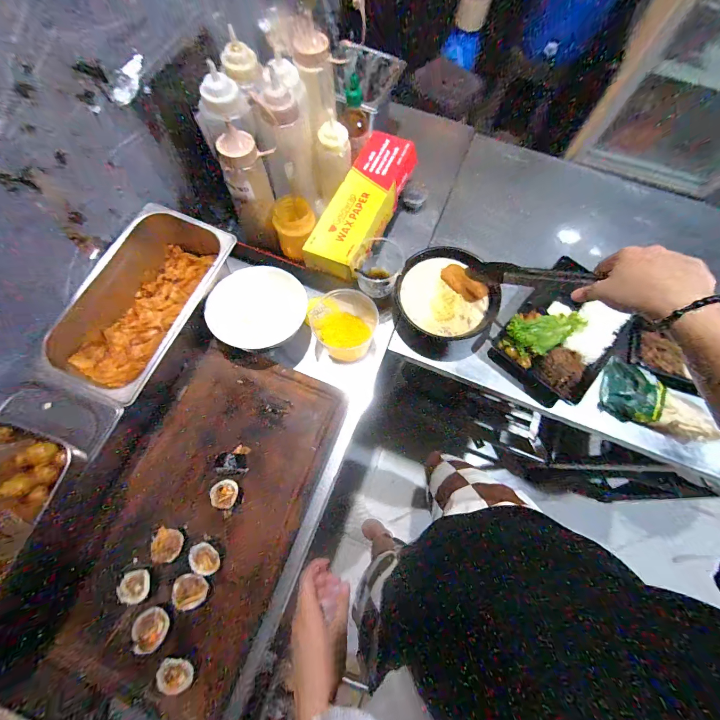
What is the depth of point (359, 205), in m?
0.614
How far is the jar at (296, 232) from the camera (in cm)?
61.0
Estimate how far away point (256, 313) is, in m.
0.542
